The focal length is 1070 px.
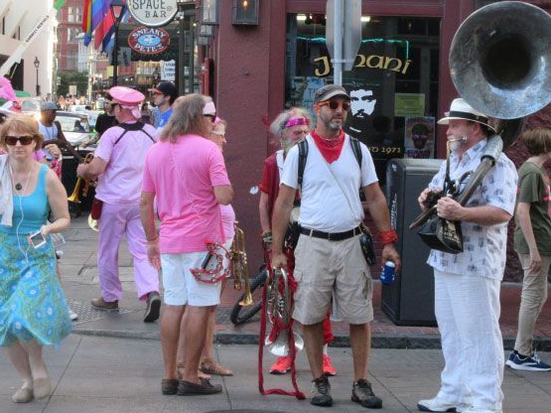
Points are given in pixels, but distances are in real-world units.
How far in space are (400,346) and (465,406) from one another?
2.40 m

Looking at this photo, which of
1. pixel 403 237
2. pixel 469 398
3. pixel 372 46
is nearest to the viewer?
pixel 469 398

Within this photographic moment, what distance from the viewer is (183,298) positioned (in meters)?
6.81

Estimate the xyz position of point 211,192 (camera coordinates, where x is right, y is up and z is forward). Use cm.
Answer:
(-40, 9, 682)

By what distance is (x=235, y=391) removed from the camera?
7067 millimetres

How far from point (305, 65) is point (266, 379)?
5.19 metres

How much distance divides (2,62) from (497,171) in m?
60.8

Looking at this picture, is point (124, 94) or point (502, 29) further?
point (124, 94)

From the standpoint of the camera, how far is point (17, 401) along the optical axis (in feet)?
21.3

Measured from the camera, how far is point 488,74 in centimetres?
681

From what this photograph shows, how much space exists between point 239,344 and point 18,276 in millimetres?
2687

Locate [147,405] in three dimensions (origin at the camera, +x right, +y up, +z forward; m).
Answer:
(-0.79, -1.22, 6.59)

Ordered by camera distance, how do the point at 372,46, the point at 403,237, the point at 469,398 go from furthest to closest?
the point at 372,46 > the point at 403,237 > the point at 469,398

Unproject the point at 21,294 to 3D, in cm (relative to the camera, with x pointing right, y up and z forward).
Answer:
(-150, -52, 633)

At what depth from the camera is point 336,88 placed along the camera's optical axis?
258 inches

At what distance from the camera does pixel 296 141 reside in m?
7.44

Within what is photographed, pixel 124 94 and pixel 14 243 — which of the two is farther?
pixel 124 94

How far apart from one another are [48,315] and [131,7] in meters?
14.9

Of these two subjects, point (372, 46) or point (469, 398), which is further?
point (372, 46)

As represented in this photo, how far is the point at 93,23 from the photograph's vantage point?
27.2m

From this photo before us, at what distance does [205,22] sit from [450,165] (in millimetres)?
6422

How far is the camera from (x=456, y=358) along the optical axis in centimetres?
644

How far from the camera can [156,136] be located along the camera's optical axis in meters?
9.48
